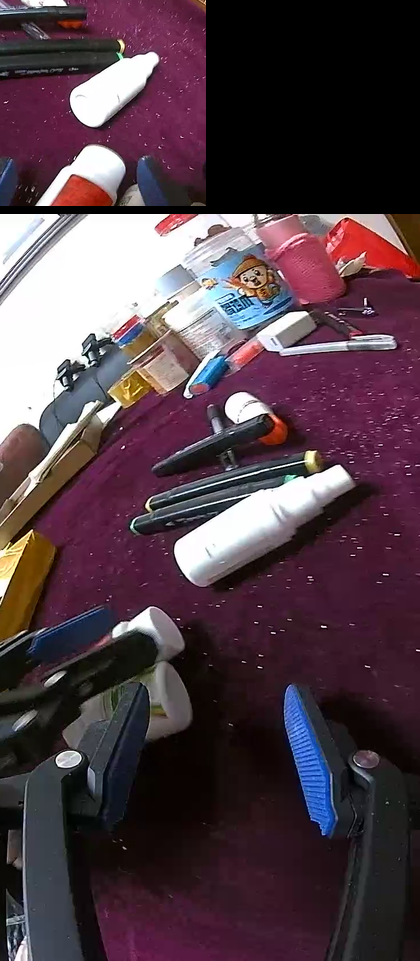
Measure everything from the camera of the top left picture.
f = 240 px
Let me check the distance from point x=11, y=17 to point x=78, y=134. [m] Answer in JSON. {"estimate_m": 0.128}
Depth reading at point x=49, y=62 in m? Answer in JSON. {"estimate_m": 0.182}
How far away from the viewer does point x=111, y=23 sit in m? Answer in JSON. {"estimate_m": 0.269}
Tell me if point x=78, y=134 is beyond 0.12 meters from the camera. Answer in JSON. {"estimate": true}
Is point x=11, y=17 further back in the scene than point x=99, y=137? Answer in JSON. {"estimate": true}
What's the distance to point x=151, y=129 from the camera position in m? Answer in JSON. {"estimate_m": 0.187}
